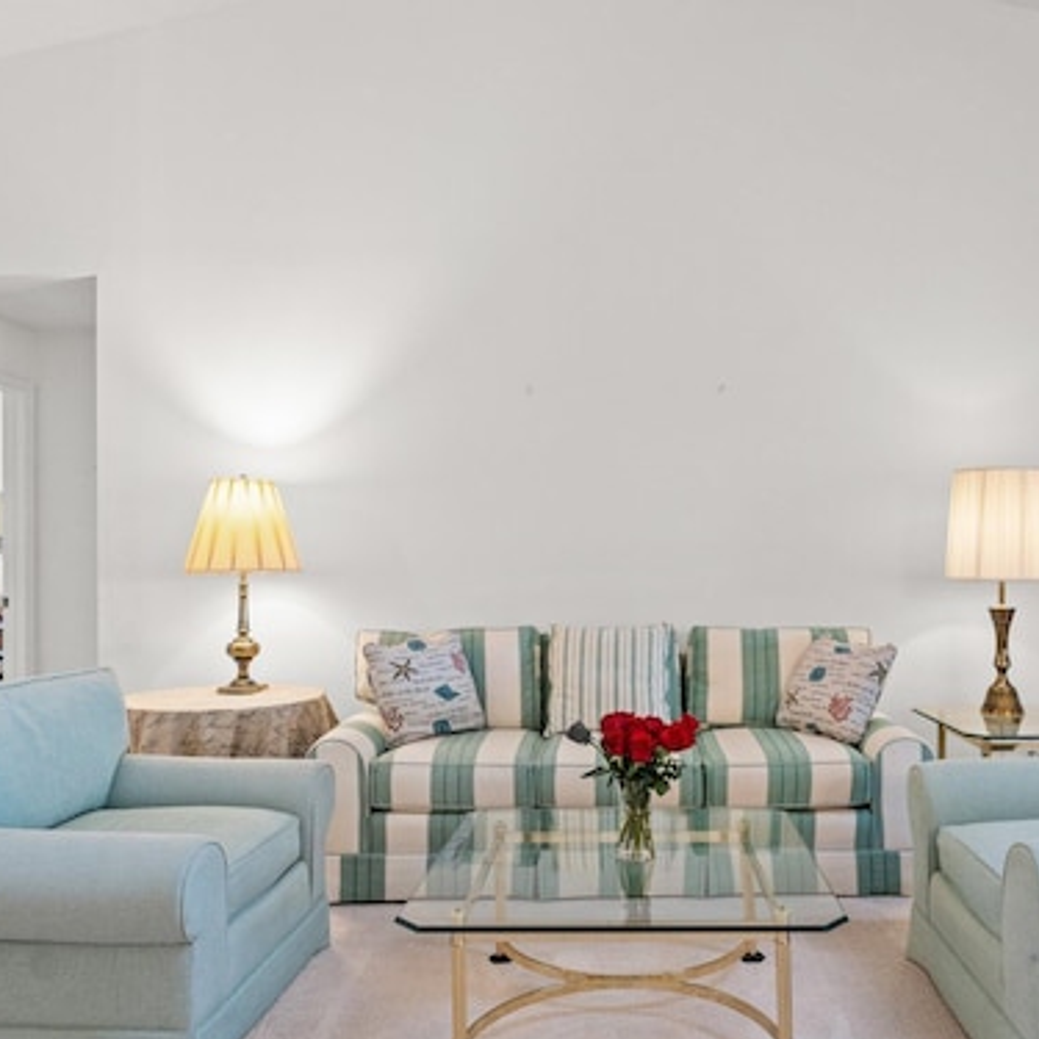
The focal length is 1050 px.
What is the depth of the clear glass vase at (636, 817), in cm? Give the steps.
Edges: (635, 782), (635, 861)
Real span ≈ 18.7 cm
Span in the image = 861 - 782 = 79 px
Distance from the camera = focal length × real span / span in the image = 1050 × 18.7 / 79 = 248.5 cm
